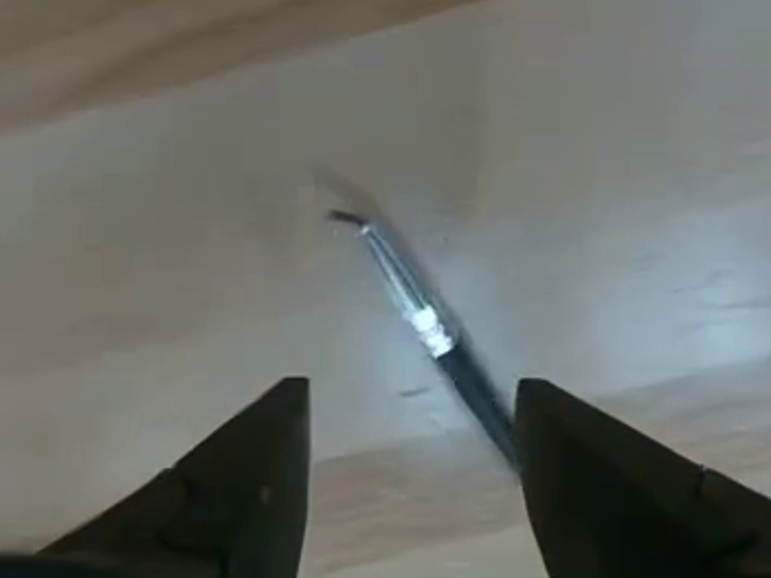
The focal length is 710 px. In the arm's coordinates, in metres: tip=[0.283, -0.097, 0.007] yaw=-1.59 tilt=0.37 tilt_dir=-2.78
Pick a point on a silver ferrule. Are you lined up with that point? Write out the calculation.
Silver ferrule: at (403, 295)
Where the gripper would land: (393, 320)
Offset right in the picture ≈ 0.001 m
Offset up in the picture ≈ 0.006 m
Picture right, in the arm's axes = (cos(yaw), sin(yaw)) = (cos(-1.59), sin(-1.59)) = (-0.019, -1.000)
Picture up, in the arm's axes = (-sin(yaw), cos(yaw)) = (1.000, -0.019)
Move = offset right * picture right + offset up * picture up = 0.001 * (-0.019, -1.000) + 0.006 * (1.000, -0.019) = (0.006, -0.001) m
Goal = tip + move = (0.283, -0.097) + (0.006, -0.001) = (0.289, -0.098) m
Distance to move = sqrt(0.006^2 + (-0.001)^2) = 0.006 m
Lined up (within 0.02 m)? 0.006 < 0.02, so yes
